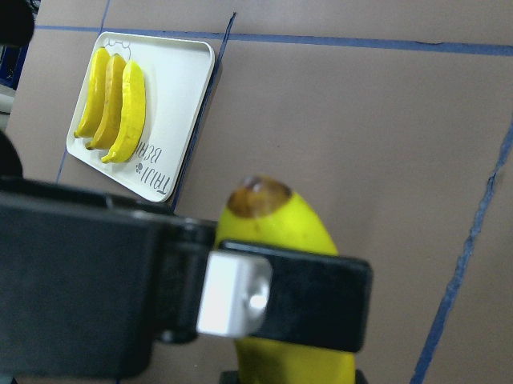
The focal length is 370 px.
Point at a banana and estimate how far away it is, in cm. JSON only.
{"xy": [91, 118], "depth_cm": 70.9}
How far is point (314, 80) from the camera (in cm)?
45.7
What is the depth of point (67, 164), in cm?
81.5
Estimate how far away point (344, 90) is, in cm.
42.9
